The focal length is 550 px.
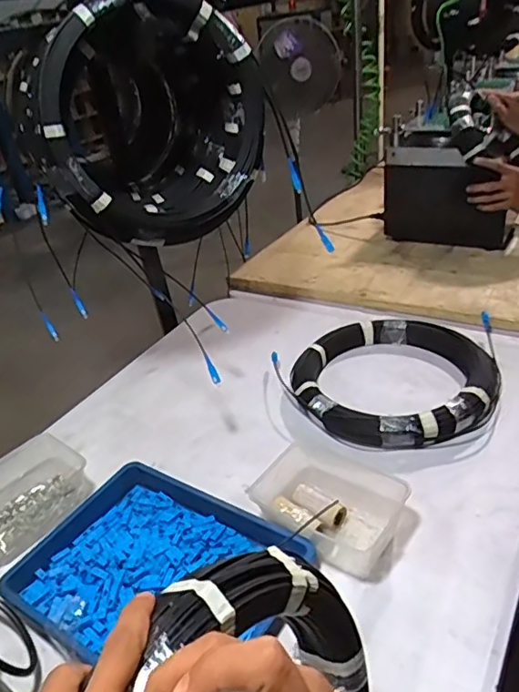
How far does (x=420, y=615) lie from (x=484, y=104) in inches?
43.96

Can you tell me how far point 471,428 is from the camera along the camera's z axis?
0.792 metres

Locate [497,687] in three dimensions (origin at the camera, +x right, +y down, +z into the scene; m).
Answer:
(0.229, 0.328, 0.532)

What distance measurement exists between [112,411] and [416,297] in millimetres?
643

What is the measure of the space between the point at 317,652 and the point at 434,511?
32.5cm

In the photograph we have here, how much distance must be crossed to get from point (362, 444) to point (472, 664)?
313 millimetres

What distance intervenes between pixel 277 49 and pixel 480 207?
1.760 m

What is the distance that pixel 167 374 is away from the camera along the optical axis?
101.9 cm

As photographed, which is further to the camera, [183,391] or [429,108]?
[429,108]

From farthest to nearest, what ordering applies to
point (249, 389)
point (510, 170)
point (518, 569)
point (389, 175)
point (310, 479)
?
point (389, 175), point (510, 170), point (249, 389), point (310, 479), point (518, 569)

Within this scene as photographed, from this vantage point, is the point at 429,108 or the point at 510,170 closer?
the point at 510,170

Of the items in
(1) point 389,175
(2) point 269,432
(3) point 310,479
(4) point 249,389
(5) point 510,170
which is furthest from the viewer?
(1) point 389,175

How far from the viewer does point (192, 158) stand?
37.50 inches

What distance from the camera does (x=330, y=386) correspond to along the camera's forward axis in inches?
35.53

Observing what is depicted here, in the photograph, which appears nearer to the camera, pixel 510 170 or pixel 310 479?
pixel 310 479

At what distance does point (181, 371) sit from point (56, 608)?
46.8 cm

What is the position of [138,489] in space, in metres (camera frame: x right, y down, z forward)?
(-0.172, 0.204, 0.787)

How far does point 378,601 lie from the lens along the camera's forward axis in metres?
0.619

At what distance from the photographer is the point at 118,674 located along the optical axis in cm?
26.6

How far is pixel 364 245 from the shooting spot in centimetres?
139.3

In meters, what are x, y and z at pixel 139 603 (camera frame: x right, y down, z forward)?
(-0.067, 0.145, 0.311)

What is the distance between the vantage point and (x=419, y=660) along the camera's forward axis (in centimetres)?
56.5

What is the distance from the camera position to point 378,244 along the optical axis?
1.396 m
